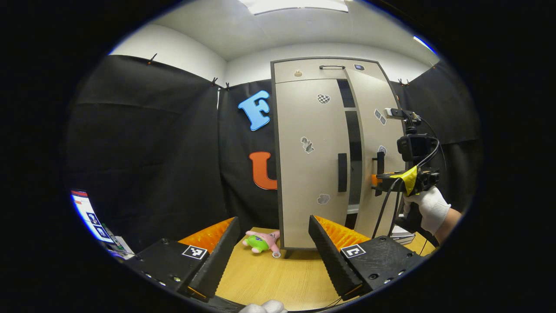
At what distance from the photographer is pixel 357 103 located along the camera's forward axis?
1.277ft

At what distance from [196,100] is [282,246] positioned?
1201 mm

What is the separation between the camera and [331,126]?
1.496ft

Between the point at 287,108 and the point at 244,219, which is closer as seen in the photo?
the point at 287,108

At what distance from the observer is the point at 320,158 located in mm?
472

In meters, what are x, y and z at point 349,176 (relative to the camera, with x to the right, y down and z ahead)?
(0.248, 0.070, 0.427)

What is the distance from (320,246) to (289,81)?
0.587m

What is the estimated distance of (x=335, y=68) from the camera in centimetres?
42.7

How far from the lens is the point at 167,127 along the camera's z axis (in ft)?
2.125

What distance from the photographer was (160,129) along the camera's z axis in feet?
1.977

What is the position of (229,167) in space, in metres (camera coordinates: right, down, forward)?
(-0.387, 0.083, 1.085)

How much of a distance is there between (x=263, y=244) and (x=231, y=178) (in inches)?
26.73

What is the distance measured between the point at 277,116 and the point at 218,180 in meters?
0.806

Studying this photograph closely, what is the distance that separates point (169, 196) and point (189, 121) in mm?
593

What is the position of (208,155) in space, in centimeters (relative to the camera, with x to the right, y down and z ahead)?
(-52.1, -2.8, 97.0)

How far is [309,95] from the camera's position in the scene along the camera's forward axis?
18.45 inches

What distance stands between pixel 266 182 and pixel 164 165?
0.738 metres

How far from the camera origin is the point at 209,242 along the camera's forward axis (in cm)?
8.3

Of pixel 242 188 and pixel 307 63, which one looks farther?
pixel 242 188

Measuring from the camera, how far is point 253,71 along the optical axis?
1.154 m

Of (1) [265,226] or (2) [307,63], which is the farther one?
(1) [265,226]
